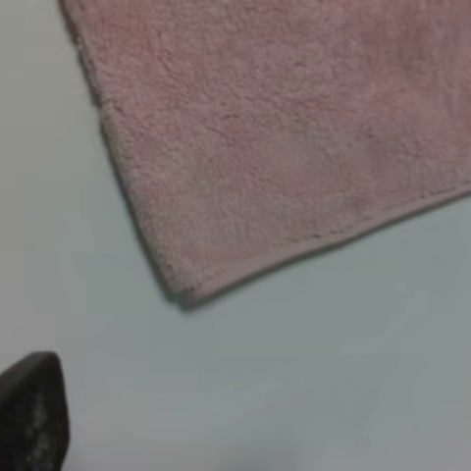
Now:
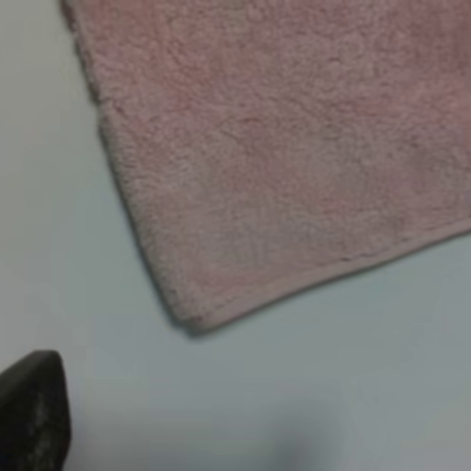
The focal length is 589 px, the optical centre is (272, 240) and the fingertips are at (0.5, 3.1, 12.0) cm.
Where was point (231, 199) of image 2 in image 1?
[216, 184]
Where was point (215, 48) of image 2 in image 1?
[198, 56]
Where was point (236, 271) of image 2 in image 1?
[223, 247]
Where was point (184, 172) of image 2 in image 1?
[176, 161]
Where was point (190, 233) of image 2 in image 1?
[182, 214]
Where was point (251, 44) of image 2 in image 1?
[229, 52]
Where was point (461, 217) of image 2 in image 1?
[413, 197]
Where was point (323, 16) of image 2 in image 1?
[288, 28]
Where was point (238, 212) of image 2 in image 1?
[223, 195]
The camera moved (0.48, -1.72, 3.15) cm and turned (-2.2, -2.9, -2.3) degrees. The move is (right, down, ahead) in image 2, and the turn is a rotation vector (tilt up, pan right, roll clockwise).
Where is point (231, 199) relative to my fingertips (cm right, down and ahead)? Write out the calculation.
In image 1: (216, 184)
Lens distortion: small
Corrected for the turn = (216, 184) rotated by (2.2, 2.9, 2.3) degrees = (249, 160)
Disparity in y = 160 - 199 = -39 px
Pixels from centre = 160 - 240 = -80 px
Depth = (focal length * move down - pixels from centre * move ahead) / disparity = (589 * (-1.72) - (-80) * 3.15) / (-39) = (-1013.08 - (-252)) / (-39) = -761.08 / (-39) = 19.5 cm
Right of the camera = (x - centre x) * depth / focal length = (231 - 272) * 19.5 / 589 = -1.4 cm
Down from the camera = (y - centre y) * depth / focal length = (199 - 240) * 19.5 / 589 = -1.4 cm
From the fingertips = (right, down, depth) - fingertips = (-1.4, -1.4, 19.5) - (0.5, 3.1, 12.0) = (-1.9, -4.5, 7.5) cm
Between the fingers? no
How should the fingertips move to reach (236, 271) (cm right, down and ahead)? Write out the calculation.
In image 1: (223, 247)
Lens distortion: small
Corrected for the turn = (223, 247) rotated by (2.2, 2.9, 2.3) degrees = (253, 223)
Disparity in y = 223 - 271 = -48 px
Pixels from centre = 223 - 240 = -17 px
Depth = (focal length * move down - pixels from centre * move ahead) / disparity = (589 * (-1.72) - (-17) * 3.15) / (-48) = (-1013.08 - (-53.55)) / (-48) = -959.53 / (-48) = 20.0 cm
Right of the camera = (x - centre x) * depth / focal length = (236 - 272) * 20.0 / 589 = -1.2 cm
Down from the camera = (y - centre y) * depth / focal length = (271 - 240) * 20.0 / 589 = 1.1 cm
From the fingertips = (right, down, depth) - fingertips = (-1.2, 1.1, 20.0) - (0.5, 3.1, 12.0) = (-1.7, -2.0, 8.0) cm
Between the fingers? no
